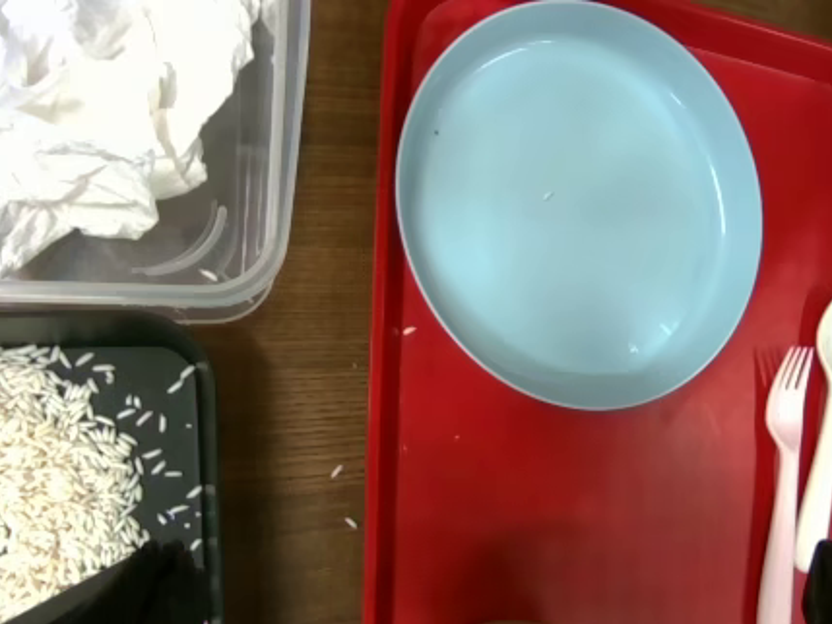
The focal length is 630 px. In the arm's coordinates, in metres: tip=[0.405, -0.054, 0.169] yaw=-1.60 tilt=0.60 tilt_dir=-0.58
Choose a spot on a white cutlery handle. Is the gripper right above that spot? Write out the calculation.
White cutlery handle: at (772, 621)
Where the gripper would land: (356, 449)
Offset right in the image ≈ 0.216 m
Offset up in the image ≈ -0.095 m
Image right, in the arm's axes = (cos(yaw), sin(yaw)) = (cos(-1.60), sin(-1.60)) = (-0.029, -1.000)
Image up, in the arm's axes = (-sin(yaw), cos(yaw)) = (1.000, -0.029)
Move = offset right × image right + offset up × image up = 0.216 × (-0.029, -1.000) + (-0.095) × (1.000, -0.029) = (-0.101, -0.213) m
Target = tip + move = (0.405, -0.054) + (-0.101, -0.213) = (0.304, -0.267) m
Distance to move = √((-0.101)² + (-0.213)²) = 0.236 m
Lined up (within 0.02 m)? 0.236 ≥ 0.02, so no
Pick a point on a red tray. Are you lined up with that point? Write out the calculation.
Red tray: at (567, 520)
Where the gripper would land: (356, 449)
Offset right in the image ≈ 0.098 m
Offset up in the image ≈ -0.035 m
Image right, in the arm's axes = (cos(yaw), sin(yaw)) = (cos(-1.60), sin(-1.60)) = (-0.029, -1.000)
Image up, in the arm's axes = (-sin(yaw), cos(yaw)) = (1.000, -0.029)
Move = offset right × image right + offset up × image up = 0.098 × (-0.029, -1.000) + (-0.035) × (1.000, -0.029) = (-0.038, -0.097) m
Target = tip + move = (0.405, -0.054) + (-0.038, -0.097) = (0.367, -0.151) m
Distance to move = √((-0.038)² + (-0.097)²) = 0.104 m
Lined up (within 0.02 m)? 0.104 ≥ 0.02, so no
